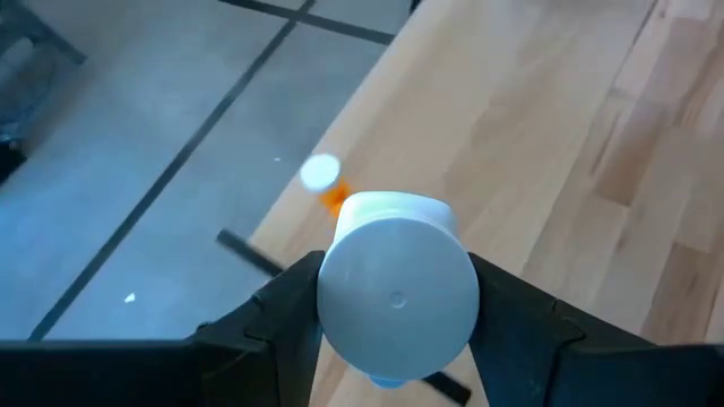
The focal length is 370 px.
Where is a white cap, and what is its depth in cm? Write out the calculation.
Position in the image: (320, 167)
Edge pixels: (300, 173), (338, 173)
Apparent size = 338 - 300 = 38 px
Real size: about 2.6 cm
Depth = focal length * real size / apparent size = 370 * 2.6 / 38 = 25.3 cm
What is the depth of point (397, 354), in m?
0.09
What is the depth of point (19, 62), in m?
2.28
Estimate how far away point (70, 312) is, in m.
1.51
